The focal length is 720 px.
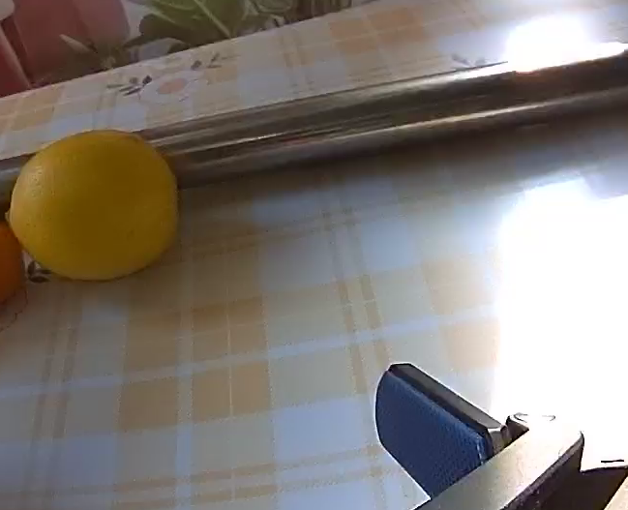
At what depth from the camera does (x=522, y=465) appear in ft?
0.28

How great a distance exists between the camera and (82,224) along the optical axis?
23.9cm

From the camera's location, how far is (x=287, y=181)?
294 millimetres

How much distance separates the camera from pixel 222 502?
195mm

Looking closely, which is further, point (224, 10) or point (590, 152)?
point (224, 10)

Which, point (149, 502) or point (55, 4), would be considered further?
point (55, 4)

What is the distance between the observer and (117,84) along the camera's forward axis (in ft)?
1.29

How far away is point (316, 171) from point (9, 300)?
5.30 inches

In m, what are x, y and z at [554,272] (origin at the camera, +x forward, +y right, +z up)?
(0.238, 0.083, -0.007)

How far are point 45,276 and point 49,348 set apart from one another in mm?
40

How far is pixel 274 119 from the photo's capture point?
0.939ft

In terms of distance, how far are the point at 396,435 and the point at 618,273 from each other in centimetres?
13.2

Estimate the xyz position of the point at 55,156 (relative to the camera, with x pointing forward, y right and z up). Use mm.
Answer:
(242, -91, 35)

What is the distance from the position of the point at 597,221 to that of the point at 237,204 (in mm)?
141

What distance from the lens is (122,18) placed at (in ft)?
2.22

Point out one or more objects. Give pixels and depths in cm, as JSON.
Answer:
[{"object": "lemon", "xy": [94, 203], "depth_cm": 23.8}]

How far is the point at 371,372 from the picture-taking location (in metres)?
0.22

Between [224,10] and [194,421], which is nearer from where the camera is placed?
[194,421]
